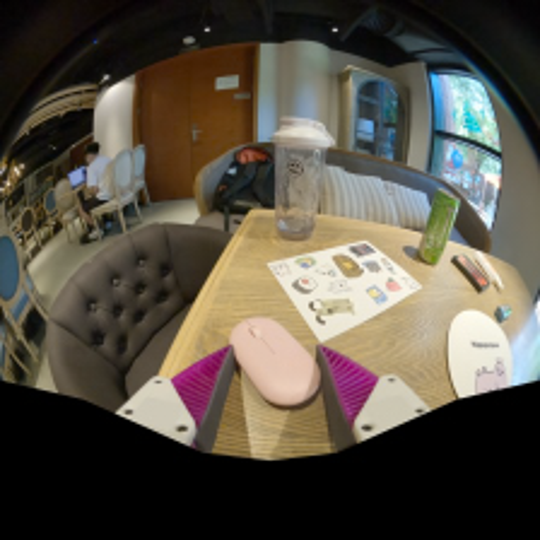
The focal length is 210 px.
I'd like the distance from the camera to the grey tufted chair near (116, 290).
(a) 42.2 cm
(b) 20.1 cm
a
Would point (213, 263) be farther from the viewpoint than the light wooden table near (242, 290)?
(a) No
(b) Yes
b
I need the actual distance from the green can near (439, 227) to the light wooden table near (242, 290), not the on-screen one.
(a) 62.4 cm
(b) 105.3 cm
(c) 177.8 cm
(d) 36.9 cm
d
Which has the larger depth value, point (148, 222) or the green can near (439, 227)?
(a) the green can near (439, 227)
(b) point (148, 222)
b
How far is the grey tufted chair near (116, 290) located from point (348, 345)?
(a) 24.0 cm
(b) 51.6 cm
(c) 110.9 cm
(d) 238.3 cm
b
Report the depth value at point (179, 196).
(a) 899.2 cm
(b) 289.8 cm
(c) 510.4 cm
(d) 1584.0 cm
b
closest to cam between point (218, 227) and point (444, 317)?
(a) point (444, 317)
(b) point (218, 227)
a
